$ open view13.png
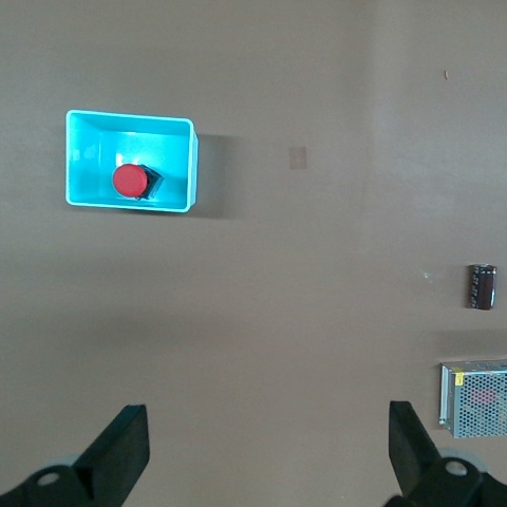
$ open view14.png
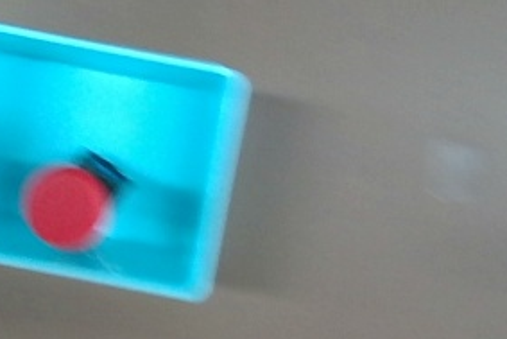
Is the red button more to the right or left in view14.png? Left
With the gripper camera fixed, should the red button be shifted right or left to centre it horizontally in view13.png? Right
